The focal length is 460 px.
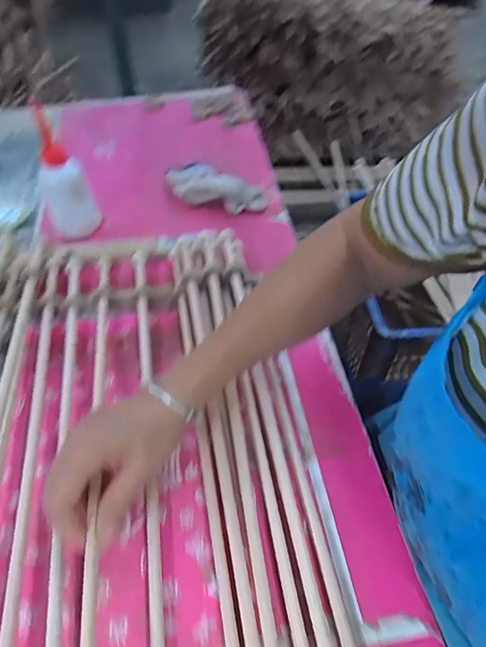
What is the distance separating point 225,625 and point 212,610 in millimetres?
15

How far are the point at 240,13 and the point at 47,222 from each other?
1.106 metres

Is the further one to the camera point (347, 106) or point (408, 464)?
point (347, 106)

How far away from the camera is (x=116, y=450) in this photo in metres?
0.347

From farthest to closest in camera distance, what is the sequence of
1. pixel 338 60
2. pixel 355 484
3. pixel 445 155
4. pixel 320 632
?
pixel 338 60 > pixel 355 484 > pixel 320 632 > pixel 445 155

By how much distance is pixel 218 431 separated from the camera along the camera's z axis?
0.408 meters

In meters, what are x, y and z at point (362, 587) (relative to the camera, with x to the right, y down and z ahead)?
(0.093, 0.206, 0.356)

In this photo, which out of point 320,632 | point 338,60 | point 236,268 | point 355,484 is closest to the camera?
point 320,632

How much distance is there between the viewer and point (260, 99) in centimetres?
156.9

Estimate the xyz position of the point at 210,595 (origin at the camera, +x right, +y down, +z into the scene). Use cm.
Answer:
(-2.6, 21.3, 35.7)

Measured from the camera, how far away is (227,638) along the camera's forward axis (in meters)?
0.337

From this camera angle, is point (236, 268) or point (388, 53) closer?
point (236, 268)

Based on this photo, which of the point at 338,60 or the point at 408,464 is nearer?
the point at 408,464

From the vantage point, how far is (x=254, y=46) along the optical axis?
1.463m

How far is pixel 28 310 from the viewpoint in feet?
1.759

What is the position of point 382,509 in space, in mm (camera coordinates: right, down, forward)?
(118, 158, 389)

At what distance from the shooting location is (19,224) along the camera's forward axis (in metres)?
0.655

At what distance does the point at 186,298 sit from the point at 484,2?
2.540 m

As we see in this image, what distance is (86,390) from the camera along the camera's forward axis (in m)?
0.478

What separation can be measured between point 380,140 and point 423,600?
64.66 inches

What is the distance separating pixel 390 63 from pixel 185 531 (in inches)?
64.75

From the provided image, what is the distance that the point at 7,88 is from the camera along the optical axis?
1305 mm

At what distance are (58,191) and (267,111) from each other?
1166 mm
